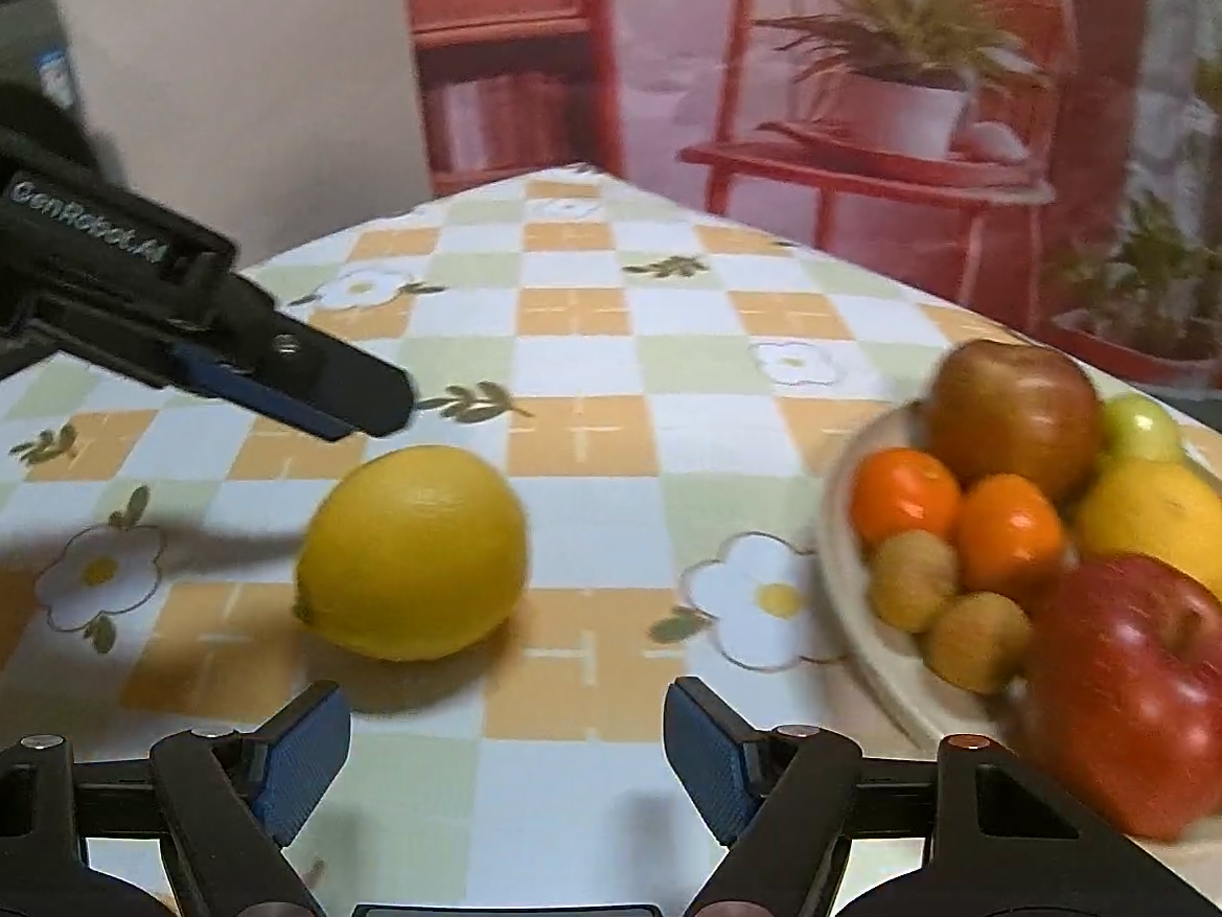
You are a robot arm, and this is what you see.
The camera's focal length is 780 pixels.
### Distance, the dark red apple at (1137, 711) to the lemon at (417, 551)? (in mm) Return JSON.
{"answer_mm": 169}

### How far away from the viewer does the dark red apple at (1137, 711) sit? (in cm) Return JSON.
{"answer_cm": 11.8}

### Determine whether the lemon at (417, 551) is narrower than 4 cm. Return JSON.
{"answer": false}

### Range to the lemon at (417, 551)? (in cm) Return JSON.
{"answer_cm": 18.6}

